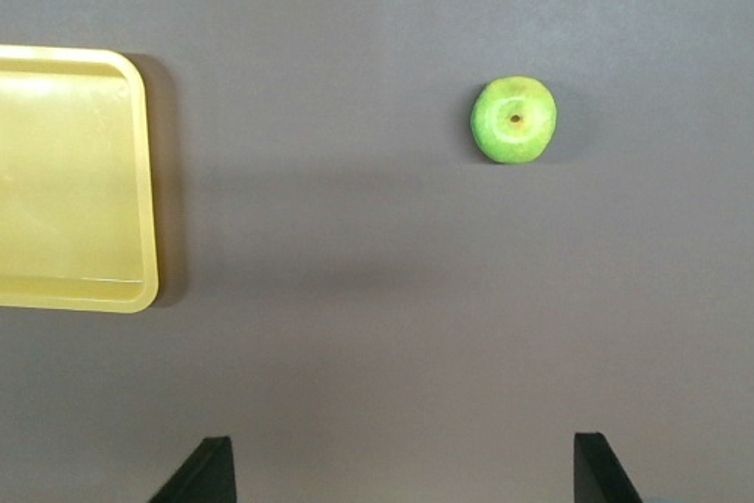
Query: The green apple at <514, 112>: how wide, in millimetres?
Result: Best guess: 74mm.
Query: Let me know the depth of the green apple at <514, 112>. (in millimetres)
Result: The depth is 498mm.
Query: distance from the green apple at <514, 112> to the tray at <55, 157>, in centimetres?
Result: Approximately 46cm.
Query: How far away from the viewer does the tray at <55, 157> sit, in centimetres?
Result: Its depth is about 58cm.
